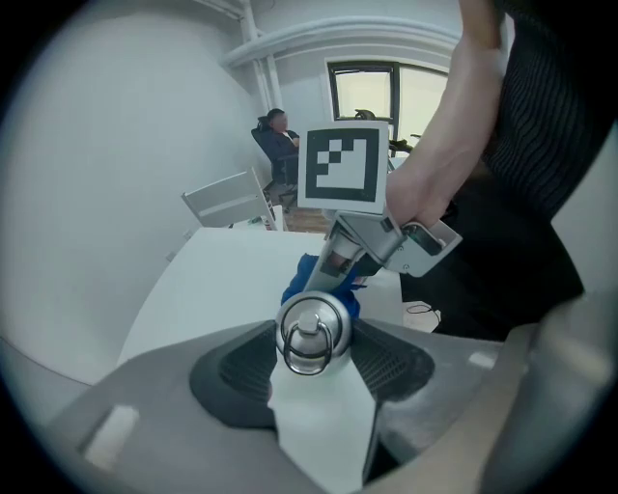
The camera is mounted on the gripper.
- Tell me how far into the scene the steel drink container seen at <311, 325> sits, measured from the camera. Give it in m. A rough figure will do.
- 0.07 meters.
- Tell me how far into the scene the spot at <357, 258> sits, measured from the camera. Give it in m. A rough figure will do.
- 0.14 meters.
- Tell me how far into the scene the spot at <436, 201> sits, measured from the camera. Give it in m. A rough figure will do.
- 0.11 meters.
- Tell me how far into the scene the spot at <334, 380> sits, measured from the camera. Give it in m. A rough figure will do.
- 0.15 meters.
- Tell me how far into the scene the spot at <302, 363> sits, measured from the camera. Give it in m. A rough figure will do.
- 0.07 meters.
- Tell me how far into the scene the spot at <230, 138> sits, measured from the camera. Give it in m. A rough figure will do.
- 1.33 meters.
